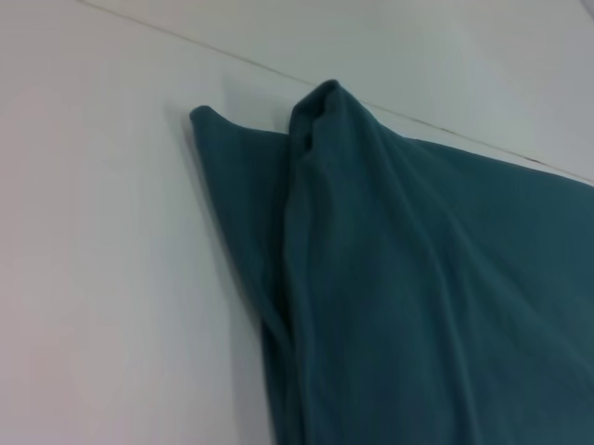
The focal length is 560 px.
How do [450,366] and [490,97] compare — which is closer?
[450,366]

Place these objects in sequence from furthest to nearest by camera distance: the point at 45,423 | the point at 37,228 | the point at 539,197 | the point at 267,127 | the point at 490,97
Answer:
the point at 490,97 → the point at 539,197 → the point at 267,127 → the point at 37,228 → the point at 45,423

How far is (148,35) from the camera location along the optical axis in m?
0.316

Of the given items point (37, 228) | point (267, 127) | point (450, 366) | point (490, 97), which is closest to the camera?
point (37, 228)

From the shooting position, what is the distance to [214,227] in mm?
262

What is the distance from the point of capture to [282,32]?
394 mm

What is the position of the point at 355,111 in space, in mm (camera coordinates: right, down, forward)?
(34, -61, 302)

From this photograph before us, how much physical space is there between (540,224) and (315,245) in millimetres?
247

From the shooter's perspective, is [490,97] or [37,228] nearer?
[37,228]

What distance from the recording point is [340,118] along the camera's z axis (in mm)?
297

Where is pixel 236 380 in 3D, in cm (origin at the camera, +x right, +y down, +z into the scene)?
(-2.1, 6.1, 22.4)

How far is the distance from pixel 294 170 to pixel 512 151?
0.907 feet

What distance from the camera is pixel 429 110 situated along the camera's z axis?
1.467 ft

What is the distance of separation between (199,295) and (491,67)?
1.506ft

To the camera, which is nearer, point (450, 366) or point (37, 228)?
point (37, 228)

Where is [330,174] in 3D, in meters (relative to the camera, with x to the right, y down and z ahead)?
(0.020, -0.026, 0.280)

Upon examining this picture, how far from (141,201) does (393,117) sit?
22.6 cm

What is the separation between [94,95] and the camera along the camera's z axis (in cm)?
26.9

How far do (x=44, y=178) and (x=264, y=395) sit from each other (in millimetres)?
124

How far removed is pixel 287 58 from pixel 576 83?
1.621ft

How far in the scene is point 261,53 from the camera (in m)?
0.365

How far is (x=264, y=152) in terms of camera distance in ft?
0.984

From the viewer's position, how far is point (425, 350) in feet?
0.869
